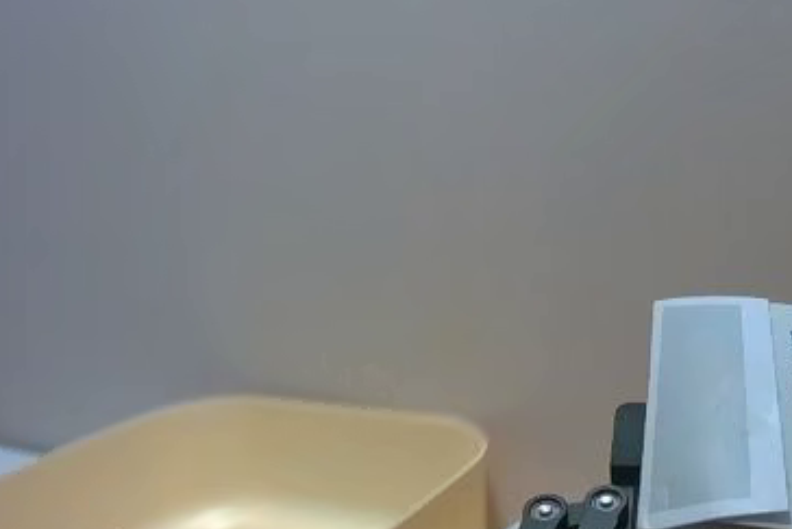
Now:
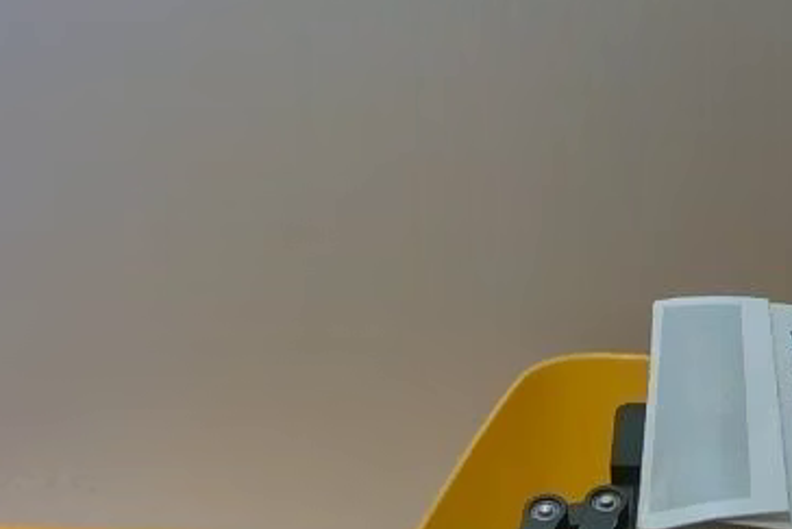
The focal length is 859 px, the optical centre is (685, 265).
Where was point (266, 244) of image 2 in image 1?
out of view
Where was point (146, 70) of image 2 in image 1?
[749, 150]
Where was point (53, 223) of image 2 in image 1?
[653, 285]
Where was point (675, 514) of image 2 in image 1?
moved
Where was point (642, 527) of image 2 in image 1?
moved
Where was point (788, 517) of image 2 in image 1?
moved
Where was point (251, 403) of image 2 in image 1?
out of view
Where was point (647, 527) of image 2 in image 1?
moved
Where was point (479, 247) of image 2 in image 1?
out of view
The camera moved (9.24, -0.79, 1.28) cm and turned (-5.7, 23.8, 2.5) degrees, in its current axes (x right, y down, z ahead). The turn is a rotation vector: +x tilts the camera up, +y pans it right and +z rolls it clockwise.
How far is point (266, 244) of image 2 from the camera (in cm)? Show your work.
Match in image 1: out of view, so can't triangulate
Estimated depth ≈ 38.5 cm
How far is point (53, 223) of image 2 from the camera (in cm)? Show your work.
Match in image 1: (653, 285)
Lens distortion: too large to triangulate
Estimated depth ≈ 38.1 cm
